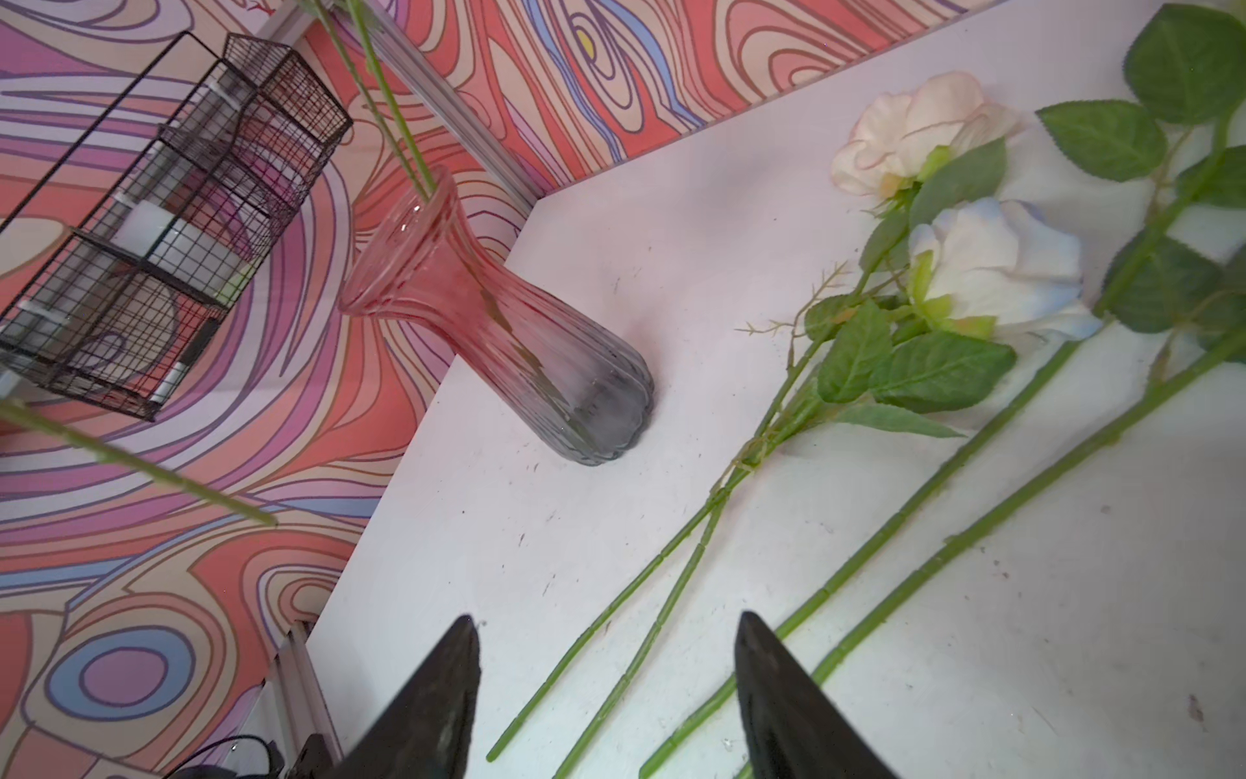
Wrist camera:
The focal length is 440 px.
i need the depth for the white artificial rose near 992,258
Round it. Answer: 0.20 meters
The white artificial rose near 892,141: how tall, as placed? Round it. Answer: 0.05 meters
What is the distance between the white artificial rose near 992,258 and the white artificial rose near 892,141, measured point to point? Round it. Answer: 0.12 meters
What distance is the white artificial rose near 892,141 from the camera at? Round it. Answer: 0.27 meters
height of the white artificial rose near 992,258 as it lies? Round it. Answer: 0.06 meters
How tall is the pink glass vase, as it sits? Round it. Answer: 0.22 meters
